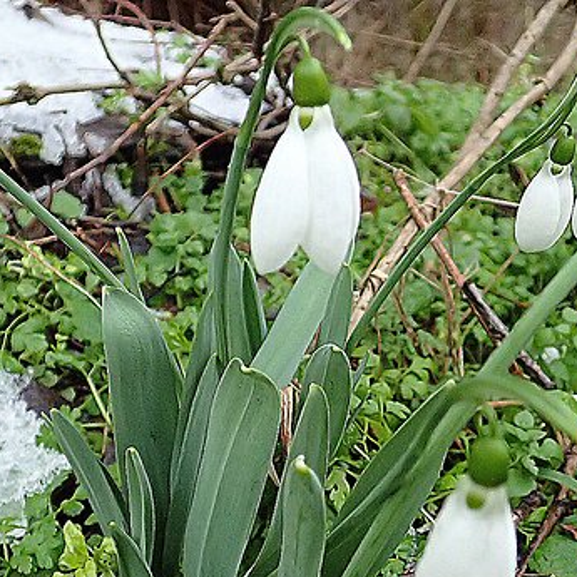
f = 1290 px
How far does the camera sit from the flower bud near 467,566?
16.9cm.
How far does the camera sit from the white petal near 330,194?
18.7cm.
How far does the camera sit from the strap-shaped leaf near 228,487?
21.6cm.
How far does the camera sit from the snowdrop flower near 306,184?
18.6cm.
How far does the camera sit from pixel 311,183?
18.7cm.
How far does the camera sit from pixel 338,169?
18.7cm.
